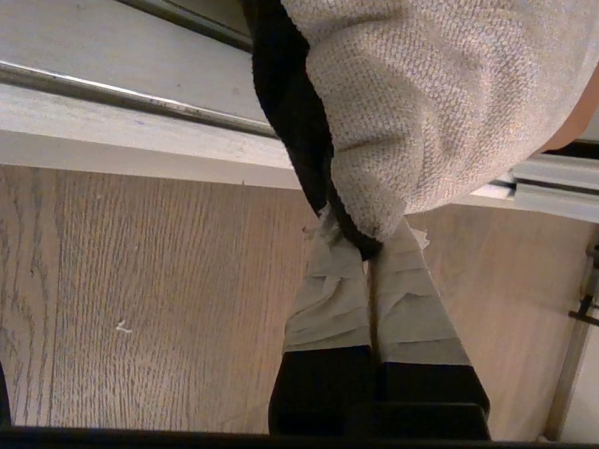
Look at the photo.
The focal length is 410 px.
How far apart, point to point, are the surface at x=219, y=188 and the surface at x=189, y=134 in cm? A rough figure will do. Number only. 11
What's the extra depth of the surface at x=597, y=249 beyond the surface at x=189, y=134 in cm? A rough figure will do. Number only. 176
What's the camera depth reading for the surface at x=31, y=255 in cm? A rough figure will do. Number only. 24
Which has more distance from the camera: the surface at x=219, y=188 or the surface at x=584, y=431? surface at x=584, y=431
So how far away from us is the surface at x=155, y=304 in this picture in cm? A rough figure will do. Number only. 30
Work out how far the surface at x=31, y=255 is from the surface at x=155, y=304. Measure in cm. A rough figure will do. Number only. 9
